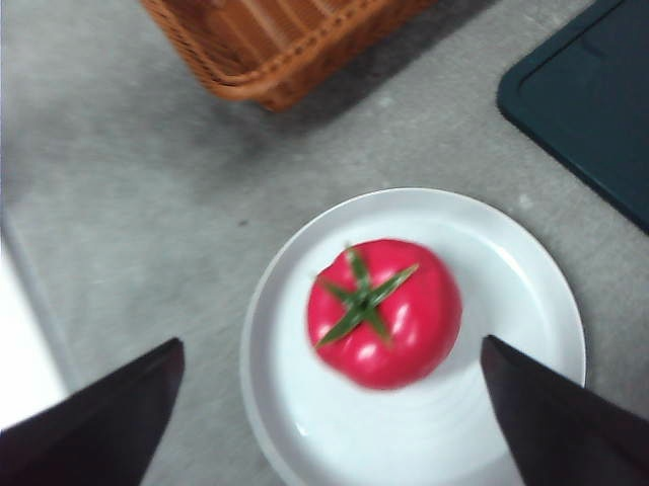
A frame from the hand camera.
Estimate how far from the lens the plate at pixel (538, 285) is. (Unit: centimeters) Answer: 25.7 centimetres
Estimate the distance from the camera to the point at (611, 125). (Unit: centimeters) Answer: 28.6 centimetres
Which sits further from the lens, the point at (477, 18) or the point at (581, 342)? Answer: The point at (477, 18)
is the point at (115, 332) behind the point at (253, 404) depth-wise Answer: Yep
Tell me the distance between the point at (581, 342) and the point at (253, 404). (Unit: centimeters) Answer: 18.0 centimetres
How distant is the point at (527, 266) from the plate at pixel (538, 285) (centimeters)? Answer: 1.2 centimetres
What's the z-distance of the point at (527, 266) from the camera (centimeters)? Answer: 26.1 centimetres
